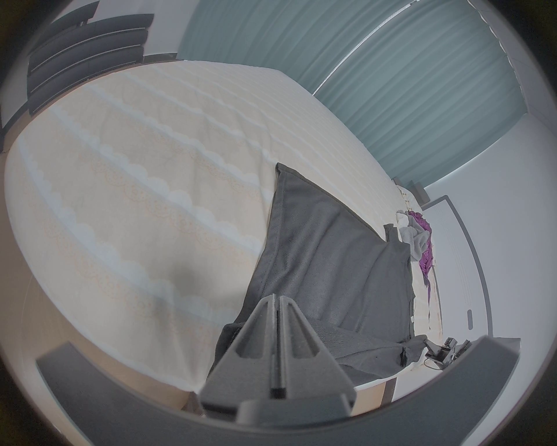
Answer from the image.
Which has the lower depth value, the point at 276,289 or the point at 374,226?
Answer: the point at 276,289
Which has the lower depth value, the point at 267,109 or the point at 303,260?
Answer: the point at 303,260
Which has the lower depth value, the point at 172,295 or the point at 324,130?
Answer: the point at 172,295
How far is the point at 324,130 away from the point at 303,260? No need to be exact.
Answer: 556 mm
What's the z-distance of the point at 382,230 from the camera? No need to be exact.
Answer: 420 mm
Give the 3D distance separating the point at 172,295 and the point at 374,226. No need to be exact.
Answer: 465 mm
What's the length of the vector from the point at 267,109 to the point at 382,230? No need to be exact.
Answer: 485 mm
